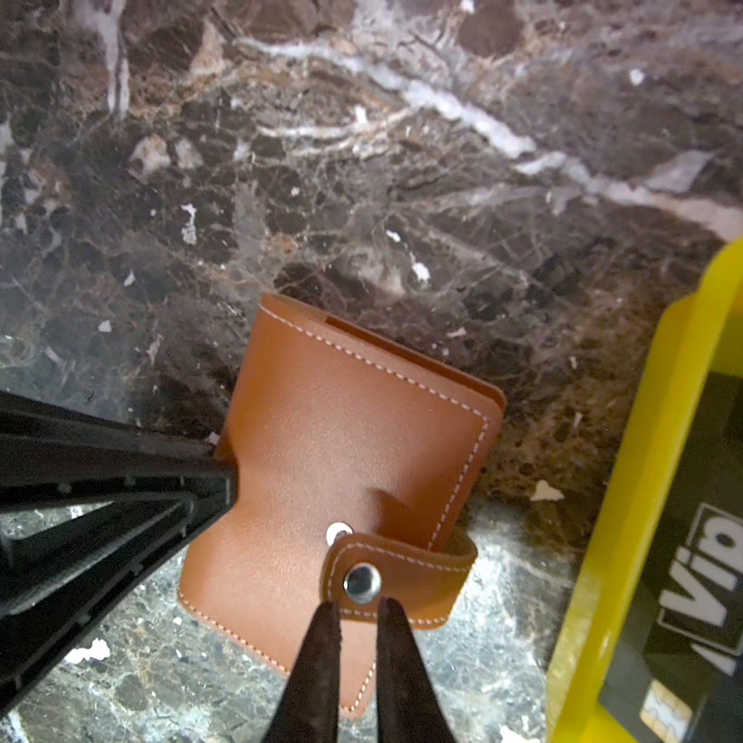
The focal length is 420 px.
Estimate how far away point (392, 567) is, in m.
0.103
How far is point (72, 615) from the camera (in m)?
0.103
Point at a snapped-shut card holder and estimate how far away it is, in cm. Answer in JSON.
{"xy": [361, 431], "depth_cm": 11.4}
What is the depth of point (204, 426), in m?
0.150
